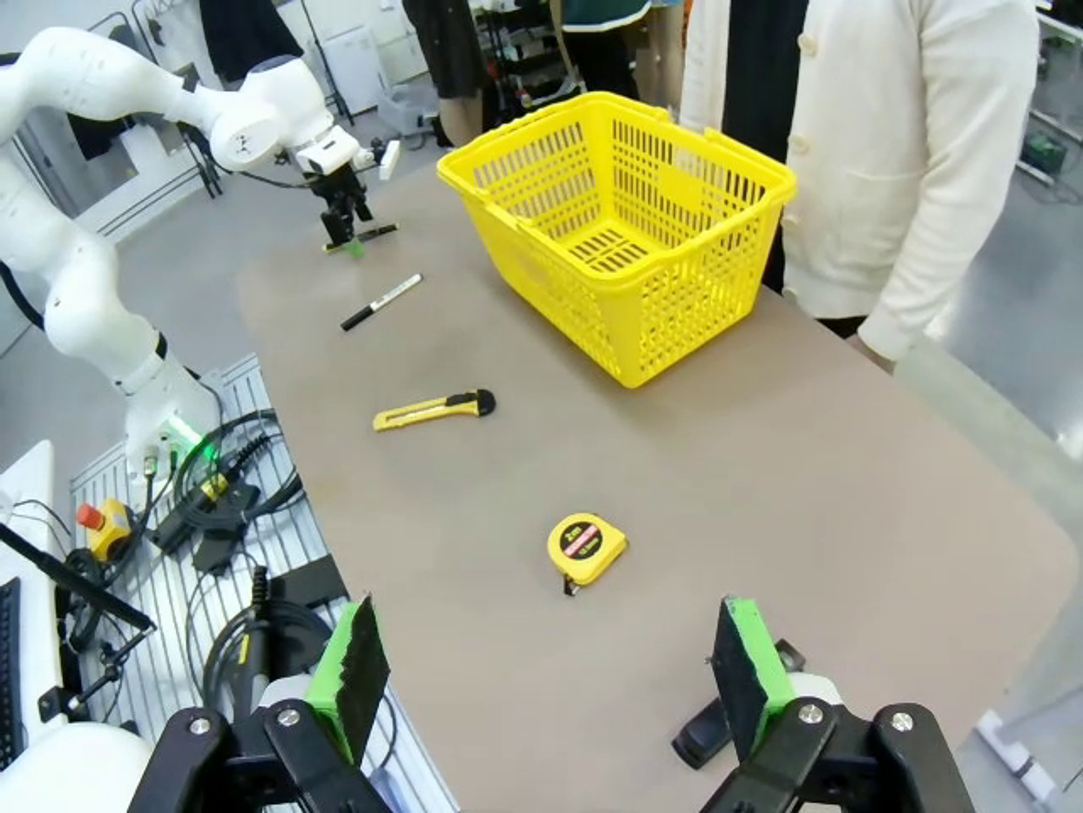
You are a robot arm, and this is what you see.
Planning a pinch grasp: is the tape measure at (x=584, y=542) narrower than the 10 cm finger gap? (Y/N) Y
